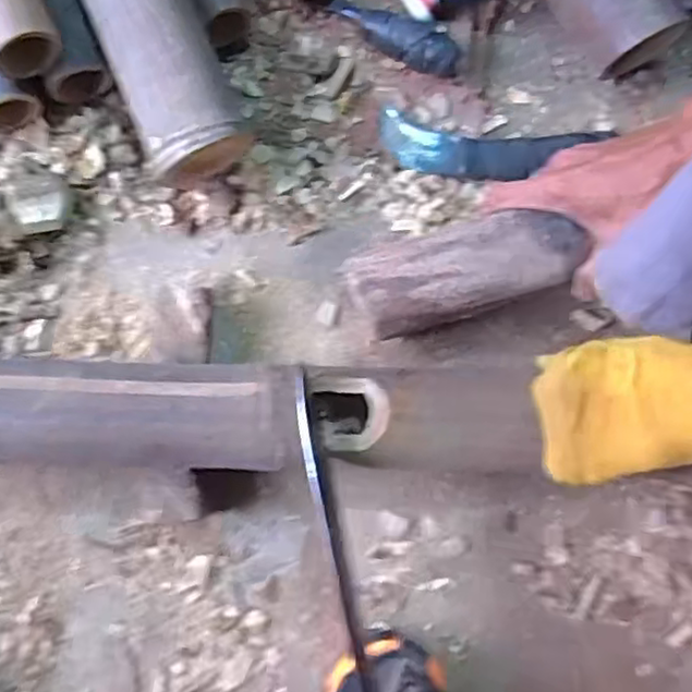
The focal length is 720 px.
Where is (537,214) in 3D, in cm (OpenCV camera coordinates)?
(12.6, -9.6, 50.0)

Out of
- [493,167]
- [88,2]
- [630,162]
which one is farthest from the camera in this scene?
[493,167]

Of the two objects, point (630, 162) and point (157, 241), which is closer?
point (630, 162)

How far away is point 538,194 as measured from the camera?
490 mm

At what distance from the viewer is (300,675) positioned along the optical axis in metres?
0.528

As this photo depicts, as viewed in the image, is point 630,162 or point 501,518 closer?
point 630,162

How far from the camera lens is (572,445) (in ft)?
1.589

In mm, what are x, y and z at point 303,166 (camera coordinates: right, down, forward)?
(-37, -155, 581)

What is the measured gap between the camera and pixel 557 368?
50.3 cm

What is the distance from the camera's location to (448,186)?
0.588 m

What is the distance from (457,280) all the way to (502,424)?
0.096m

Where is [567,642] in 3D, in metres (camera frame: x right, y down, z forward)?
(0.140, 0.186, 0.558)

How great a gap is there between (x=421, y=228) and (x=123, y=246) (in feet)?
0.789

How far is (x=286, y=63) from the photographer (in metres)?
0.585

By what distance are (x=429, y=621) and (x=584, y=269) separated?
0.259 meters

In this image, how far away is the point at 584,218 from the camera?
48.4cm

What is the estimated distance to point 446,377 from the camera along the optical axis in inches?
19.75

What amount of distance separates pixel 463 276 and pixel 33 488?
341 millimetres

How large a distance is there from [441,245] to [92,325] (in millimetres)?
270

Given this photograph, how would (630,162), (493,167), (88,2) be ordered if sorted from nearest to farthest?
1. (630,162)
2. (88,2)
3. (493,167)

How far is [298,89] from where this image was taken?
58.2 centimetres

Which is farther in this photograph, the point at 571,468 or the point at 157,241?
the point at 157,241

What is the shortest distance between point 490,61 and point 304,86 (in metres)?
0.167
